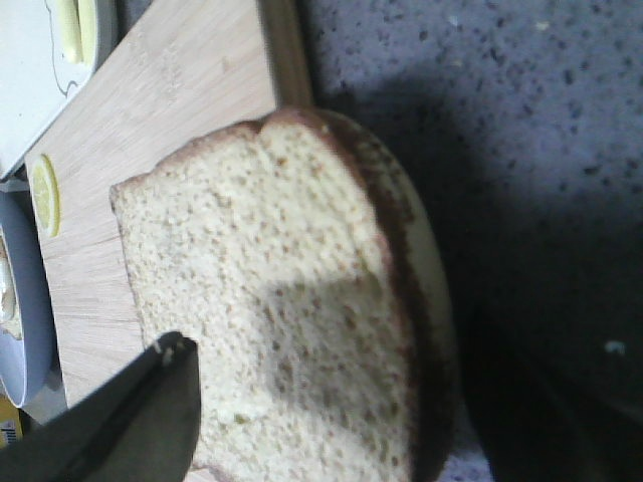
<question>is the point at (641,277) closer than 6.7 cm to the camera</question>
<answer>no</answer>
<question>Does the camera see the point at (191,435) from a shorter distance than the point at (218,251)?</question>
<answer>yes</answer>
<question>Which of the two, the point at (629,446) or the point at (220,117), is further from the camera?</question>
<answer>the point at (220,117)</answer>
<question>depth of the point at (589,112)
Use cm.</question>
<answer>10.1 cm</answer>
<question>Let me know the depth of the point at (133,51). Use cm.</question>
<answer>21.7 cm</answer>
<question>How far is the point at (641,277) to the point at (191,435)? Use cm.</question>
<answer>10.0 cm</answer>
